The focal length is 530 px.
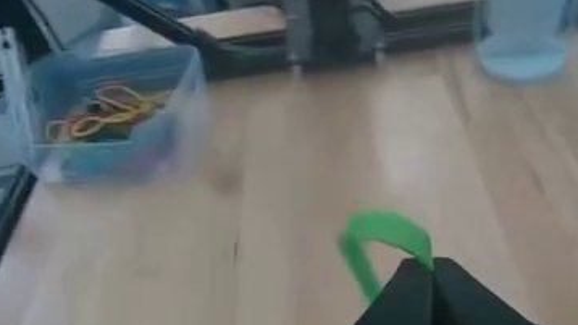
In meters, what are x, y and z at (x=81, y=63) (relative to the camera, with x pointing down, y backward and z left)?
(-0.113, -0.669, 0.238)

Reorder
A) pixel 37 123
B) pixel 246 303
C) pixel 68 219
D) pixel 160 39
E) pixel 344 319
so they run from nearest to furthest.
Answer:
pixel 344 319 < pixel 246 303 < pixel 68 219 < pixel 37 123 < pixel 160 39

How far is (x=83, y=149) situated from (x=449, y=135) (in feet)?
1.229

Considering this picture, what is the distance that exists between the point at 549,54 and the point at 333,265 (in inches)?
14.65

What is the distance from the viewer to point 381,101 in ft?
2.014

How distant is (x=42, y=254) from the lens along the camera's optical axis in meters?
0.535

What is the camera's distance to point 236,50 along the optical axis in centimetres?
69.4

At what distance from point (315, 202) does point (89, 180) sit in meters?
0.249

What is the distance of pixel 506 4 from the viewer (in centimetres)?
55.8

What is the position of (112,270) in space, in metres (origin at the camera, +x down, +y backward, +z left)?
(0.099, -0.499, 0.158)

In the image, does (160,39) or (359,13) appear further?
(160,39)

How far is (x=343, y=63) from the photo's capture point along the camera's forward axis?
0.685m

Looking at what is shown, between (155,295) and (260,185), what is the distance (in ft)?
0.486

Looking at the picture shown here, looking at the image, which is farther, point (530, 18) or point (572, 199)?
point (530, 18)

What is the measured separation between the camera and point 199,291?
18.08 inches

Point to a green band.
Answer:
[383,248]

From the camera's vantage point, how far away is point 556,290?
384mm

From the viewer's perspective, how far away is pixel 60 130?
2.137 feet
